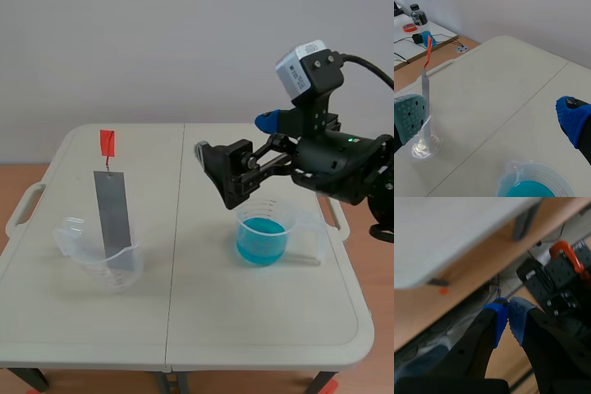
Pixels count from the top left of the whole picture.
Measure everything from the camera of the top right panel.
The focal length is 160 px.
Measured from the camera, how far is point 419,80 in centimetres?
45.0

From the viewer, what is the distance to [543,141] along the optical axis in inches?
11.86

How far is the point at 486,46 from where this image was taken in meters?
0.529

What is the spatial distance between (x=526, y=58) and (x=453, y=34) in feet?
2.390

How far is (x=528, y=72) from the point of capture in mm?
433

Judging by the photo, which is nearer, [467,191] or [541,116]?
[467,191]

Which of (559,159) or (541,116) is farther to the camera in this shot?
(541,116)

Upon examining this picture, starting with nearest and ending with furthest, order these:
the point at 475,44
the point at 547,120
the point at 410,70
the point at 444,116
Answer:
1. the point at 547,120
2. the point at 444,116
3. the point at 410,70
4. the point at 475,44

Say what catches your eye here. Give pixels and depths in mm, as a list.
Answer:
- plate (425,88): 258 mm

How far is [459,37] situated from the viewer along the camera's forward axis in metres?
1.080

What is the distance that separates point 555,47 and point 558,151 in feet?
1.494

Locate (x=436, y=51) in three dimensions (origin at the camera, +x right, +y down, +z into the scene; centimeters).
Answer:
(-32.0, -27.0, 94.6)

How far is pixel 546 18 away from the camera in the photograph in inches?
22.23

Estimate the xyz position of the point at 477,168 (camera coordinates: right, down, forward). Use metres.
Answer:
(-0.025, 0.122, 0.284)

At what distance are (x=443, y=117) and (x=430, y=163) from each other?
99mm

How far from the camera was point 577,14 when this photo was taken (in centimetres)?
48.0

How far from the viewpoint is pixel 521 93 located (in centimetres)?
38.6

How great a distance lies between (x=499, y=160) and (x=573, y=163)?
0.129 meters
